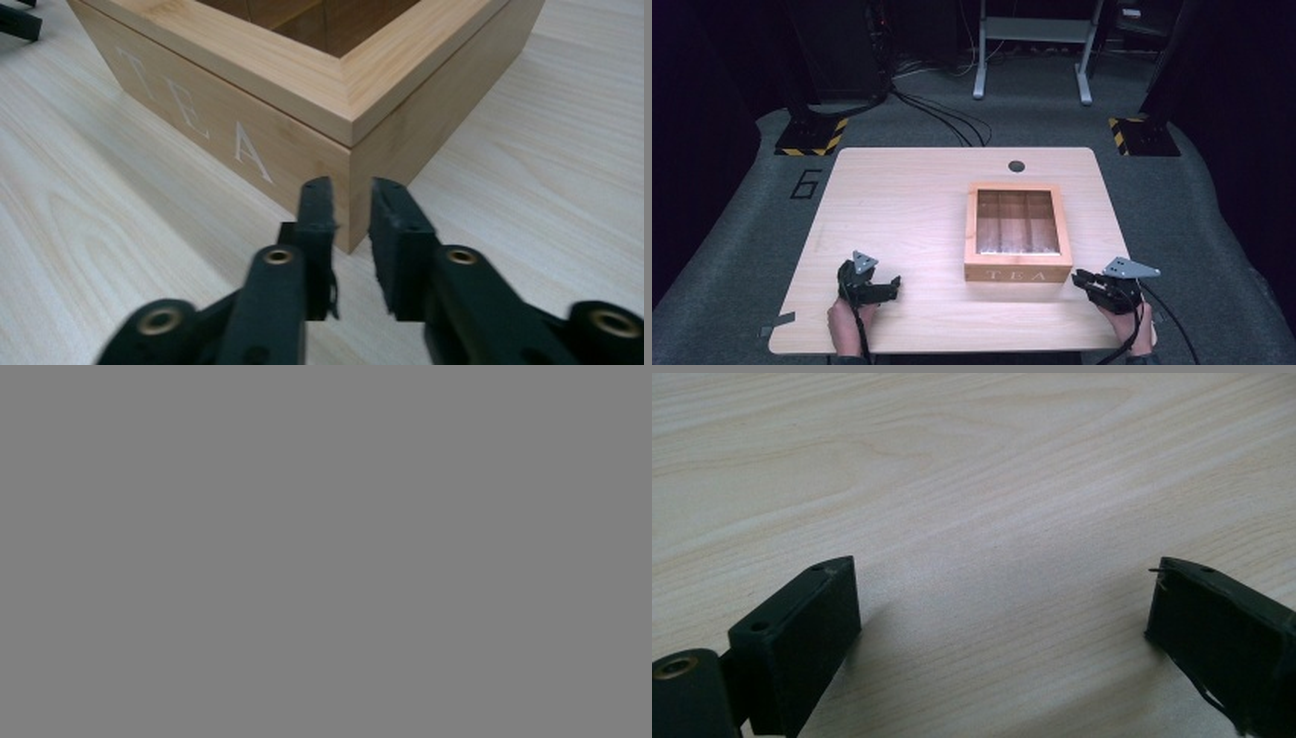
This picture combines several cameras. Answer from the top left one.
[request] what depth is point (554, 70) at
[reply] 25.0cm
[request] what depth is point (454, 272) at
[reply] 6.5cm
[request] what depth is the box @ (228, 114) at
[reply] 15.5cm
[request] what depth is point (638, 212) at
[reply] 17.3cm
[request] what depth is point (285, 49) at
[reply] 12.4cm
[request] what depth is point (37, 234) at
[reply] 18.5cm
